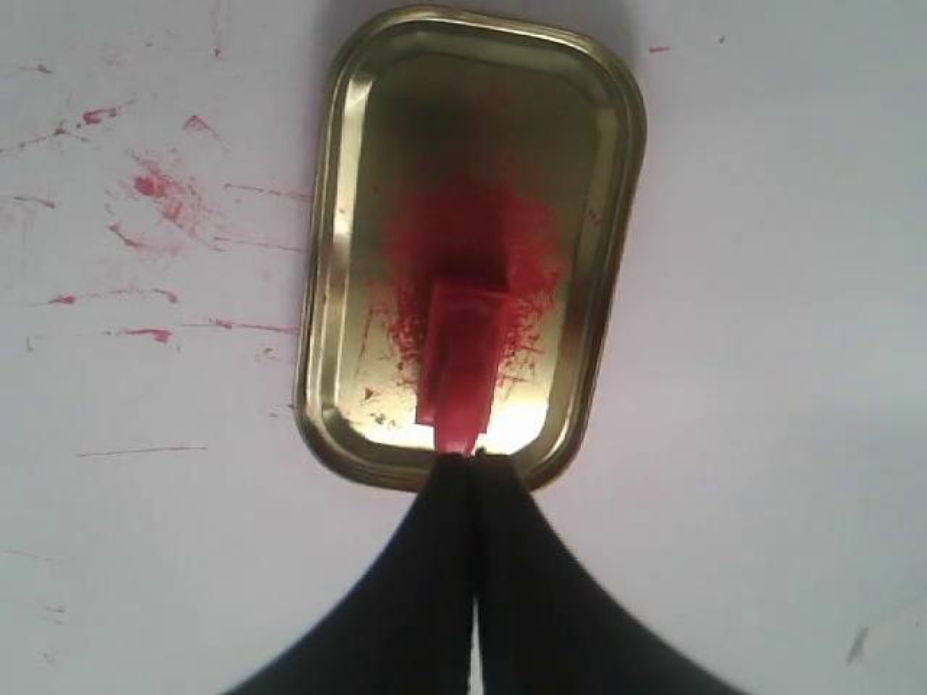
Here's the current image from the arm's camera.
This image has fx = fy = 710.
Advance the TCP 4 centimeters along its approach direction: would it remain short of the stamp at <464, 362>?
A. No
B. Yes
B. Yes
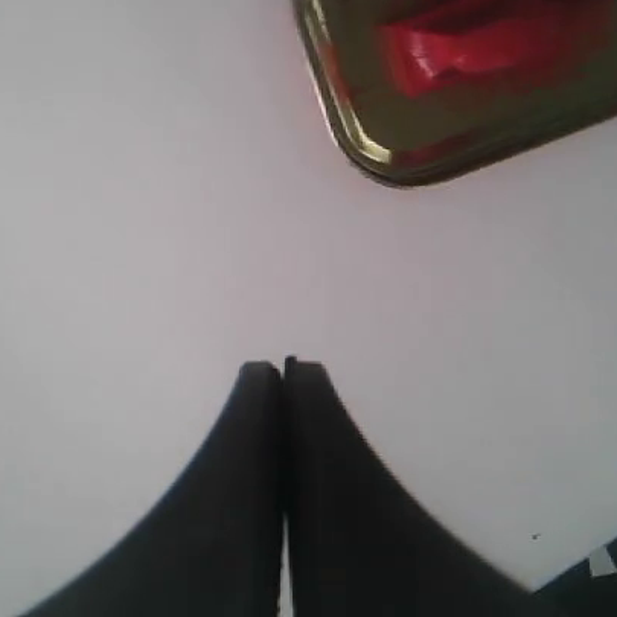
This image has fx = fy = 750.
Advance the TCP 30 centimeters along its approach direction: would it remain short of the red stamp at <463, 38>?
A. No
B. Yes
A. No
